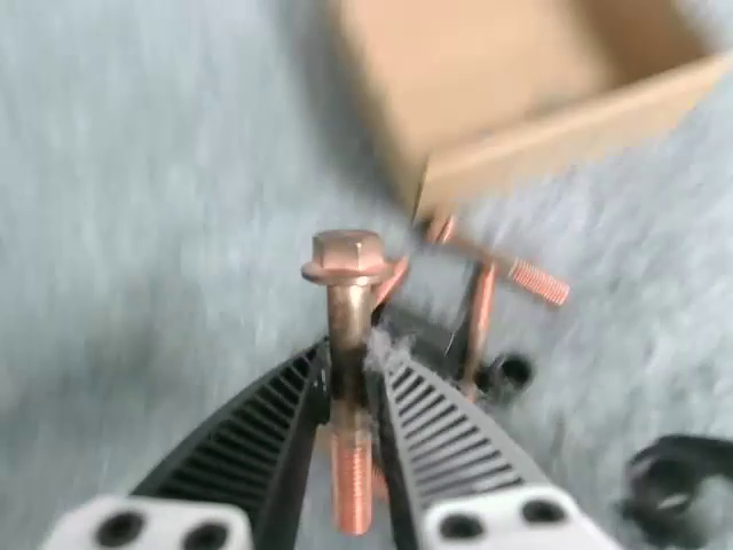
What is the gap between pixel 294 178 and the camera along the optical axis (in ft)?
0.920

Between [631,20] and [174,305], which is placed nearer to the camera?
[174,305]

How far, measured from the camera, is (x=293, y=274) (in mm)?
261

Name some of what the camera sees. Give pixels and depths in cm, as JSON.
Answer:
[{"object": "bolt", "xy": [346, 288], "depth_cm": 11.4}]

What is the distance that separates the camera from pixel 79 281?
0.262 metres

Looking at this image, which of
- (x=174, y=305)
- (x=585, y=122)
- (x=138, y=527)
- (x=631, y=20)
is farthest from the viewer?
(x=631, y=20)

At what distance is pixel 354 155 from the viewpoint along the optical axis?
28.5 centimetres

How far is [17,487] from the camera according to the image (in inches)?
8.93

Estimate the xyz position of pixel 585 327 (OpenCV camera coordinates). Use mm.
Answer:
(105, 25, 248)

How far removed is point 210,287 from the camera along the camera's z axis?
259 mm

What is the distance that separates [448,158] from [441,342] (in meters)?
0.081

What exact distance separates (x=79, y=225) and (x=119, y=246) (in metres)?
0.027

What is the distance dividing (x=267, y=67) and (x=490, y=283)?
0.597 ft

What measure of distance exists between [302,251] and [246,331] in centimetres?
4.9

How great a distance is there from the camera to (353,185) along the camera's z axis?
278mm

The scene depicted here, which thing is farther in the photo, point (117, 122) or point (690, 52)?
point (117, 122)

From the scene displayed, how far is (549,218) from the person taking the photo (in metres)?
0.270

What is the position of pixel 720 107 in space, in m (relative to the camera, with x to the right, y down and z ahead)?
(0.201, -0.095, 0.292)
